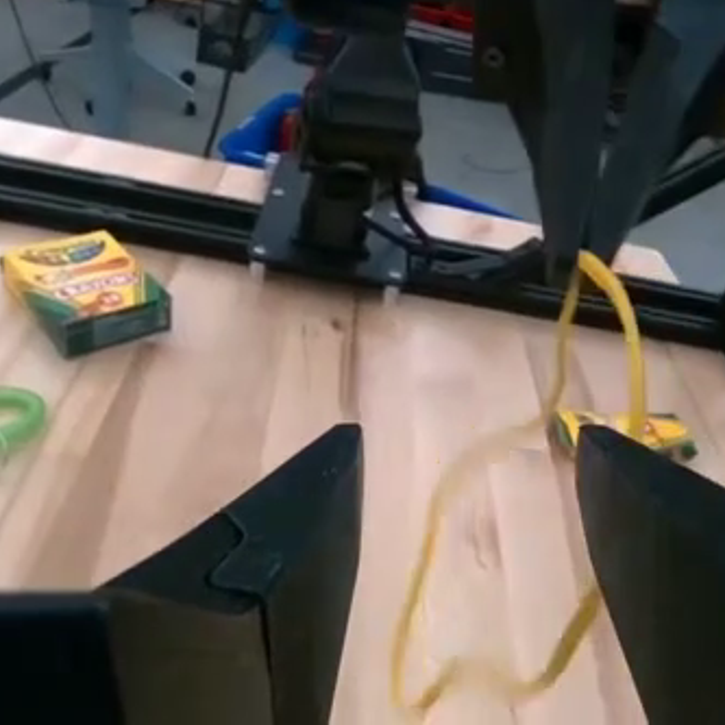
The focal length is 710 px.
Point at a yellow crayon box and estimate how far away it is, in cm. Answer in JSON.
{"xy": [96, 301], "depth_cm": 44.6}
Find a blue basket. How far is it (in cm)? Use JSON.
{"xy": [247, 144], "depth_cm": 195.4}
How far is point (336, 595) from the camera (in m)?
0.086
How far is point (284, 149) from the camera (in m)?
2.083
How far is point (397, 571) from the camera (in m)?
0.366
